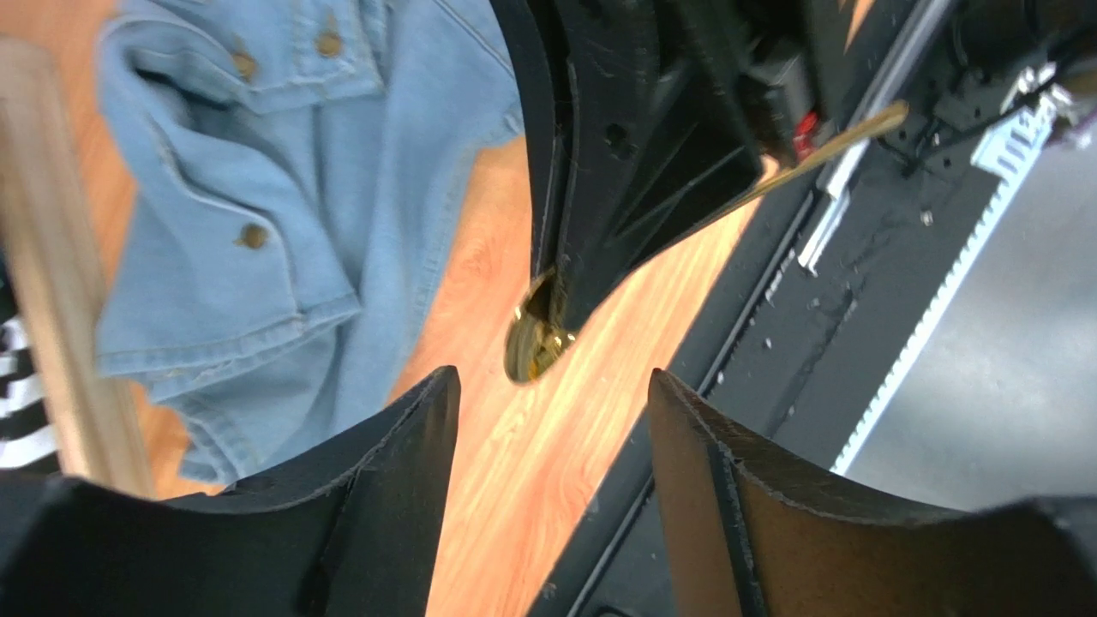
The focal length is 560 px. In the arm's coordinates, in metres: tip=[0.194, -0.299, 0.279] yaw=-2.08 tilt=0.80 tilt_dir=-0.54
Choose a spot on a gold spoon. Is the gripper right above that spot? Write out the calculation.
Gold spoon: pixel (538, 341)
Where the gripper would land: (551, 363)
Gap right in the image ≈ -0.004 m
Gap up in the image ≈ 0.008 m
Image right, in the arm's axes = (cos(yaw), sin(yaw)) = (cos(-2.08), sin(-2.08)) = (-0.487, -0.873)
Image up, in the arm's axes = (-sin(yaw), cos(yaw)) = (0.873, -0.487)
Move = gap right × image right + gap up × image up = -0.004 × (-0.487, -0.873) + 0.008 × (0.873, -0.487) = (0.009, 0.000) m
New position = tip + move = (0.194, -0.299) + (0.009, 0.000) = (0.203, -0.299) m
Length of the move = √(0.009² + 0.000²) = 0.009 m
Lined up (within 0.02 m)? 0.009 < 0.02, so yes
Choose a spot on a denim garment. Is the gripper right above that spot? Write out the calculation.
Denim garment: pixel (298, 164)
Where the gripper would land: (551, 363)
Gap right in the image ≈ -0.166 m
Gap up in the image ≈ 0.101 m
Image right, in the arm's axes = (cos(yaw), sin(yaw)) = (cos(-2.08), sin(-2.08)) = (-0.487, -0.873)
Image up, in the arm's axes = (-sin(yaw), cos(yaw)) = (0.873, -0.487)
Move = gap right × image right + gap up × image up = -0.166 × (-0.487, -0.873) + 0.101 × (0.873, -0.487) = (0.169, 0.096) m
New position = tip + move = (0.194, -0.299) + (0.169, 0.096) = (0.363, -0.203) m
Length of the move = √(0.169² + 0.096²) = 0.194 m
Lined up (within 0.02 m)? 0.194 ≥ 0.02, so no
